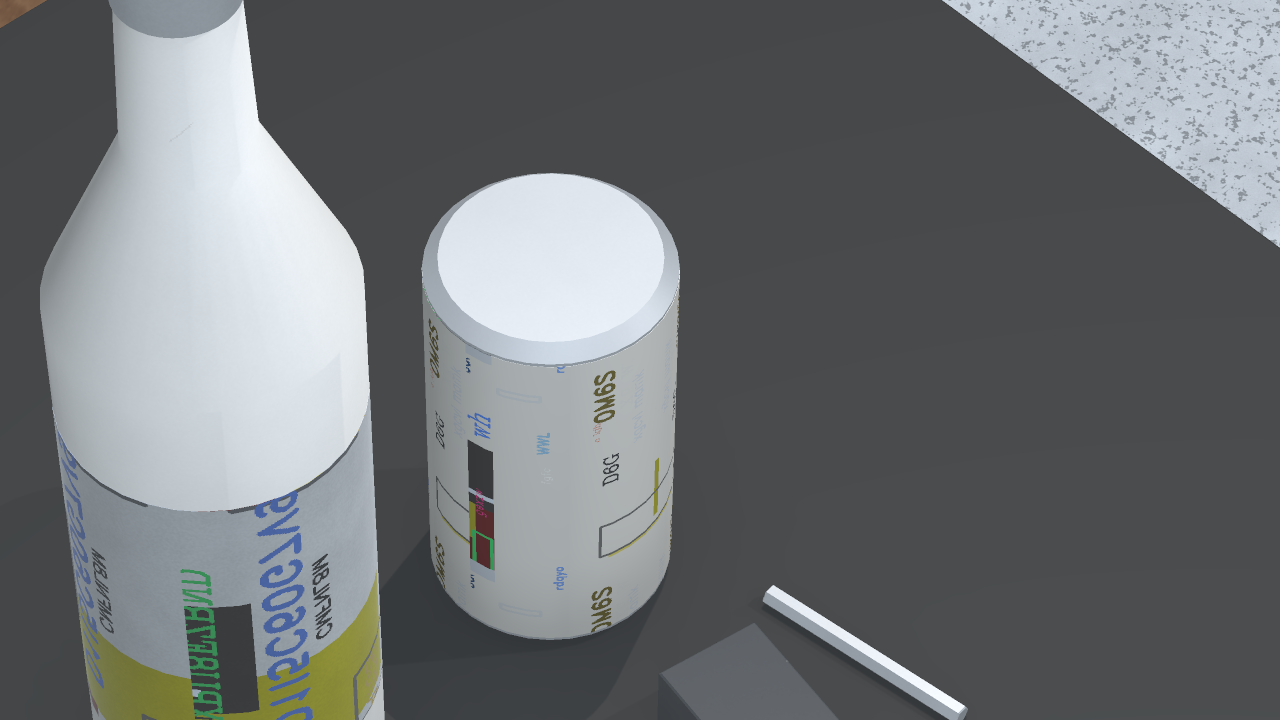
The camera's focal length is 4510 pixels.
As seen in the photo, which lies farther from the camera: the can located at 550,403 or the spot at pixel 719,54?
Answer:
The spot at pixel 719,54.
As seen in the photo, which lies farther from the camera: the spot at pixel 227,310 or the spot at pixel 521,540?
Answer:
The spot at pixel 521,540.
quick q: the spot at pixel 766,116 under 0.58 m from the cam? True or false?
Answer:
False.
